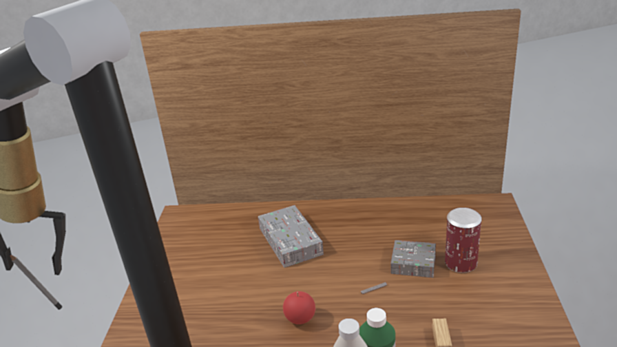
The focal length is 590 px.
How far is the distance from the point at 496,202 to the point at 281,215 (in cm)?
51.3

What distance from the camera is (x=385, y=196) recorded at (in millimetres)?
1621

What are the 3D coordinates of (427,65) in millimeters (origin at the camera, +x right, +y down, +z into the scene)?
(287, -258, 1422)

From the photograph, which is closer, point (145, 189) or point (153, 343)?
point (145, 189)

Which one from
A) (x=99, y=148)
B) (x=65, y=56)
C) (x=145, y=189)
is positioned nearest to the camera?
(x=65, y=56)

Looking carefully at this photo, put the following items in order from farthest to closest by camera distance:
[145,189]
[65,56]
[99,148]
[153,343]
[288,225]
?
[288,225] → [153,343] → [145,189] → [99,148] → [65,56]

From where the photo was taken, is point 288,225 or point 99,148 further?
point 288,225

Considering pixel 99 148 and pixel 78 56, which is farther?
pixel 99 148

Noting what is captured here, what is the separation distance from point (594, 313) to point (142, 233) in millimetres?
2022

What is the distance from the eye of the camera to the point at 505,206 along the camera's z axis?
4.594 feet

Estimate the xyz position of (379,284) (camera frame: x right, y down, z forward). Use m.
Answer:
(0.144, 0.224, 1.194)

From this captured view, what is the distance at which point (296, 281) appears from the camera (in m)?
1.23

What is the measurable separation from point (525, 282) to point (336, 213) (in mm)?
461

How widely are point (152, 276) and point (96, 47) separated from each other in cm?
27.6

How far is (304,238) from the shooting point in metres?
1.29

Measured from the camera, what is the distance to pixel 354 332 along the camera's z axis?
87.0 cm

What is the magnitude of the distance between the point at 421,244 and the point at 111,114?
32.28 inches

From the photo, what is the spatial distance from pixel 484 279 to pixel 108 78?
0.88 meters

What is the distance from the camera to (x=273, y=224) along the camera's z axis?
1.35 m

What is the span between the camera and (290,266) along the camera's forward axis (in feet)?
4.18

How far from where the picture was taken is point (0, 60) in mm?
653

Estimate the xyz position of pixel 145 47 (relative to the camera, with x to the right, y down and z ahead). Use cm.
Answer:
(-39.4, -30.5, 143.3)

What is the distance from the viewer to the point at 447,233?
1.19 metres
